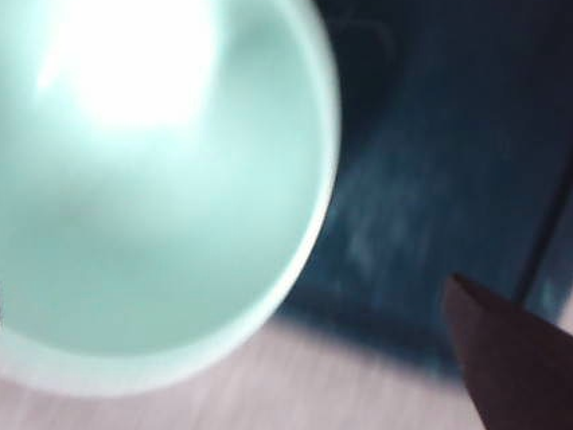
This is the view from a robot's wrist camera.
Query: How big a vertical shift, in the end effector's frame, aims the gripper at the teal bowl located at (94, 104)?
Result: 0.6 inches up
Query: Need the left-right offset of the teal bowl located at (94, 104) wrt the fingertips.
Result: 1.6 inches left
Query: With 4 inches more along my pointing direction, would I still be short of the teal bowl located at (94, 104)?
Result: No
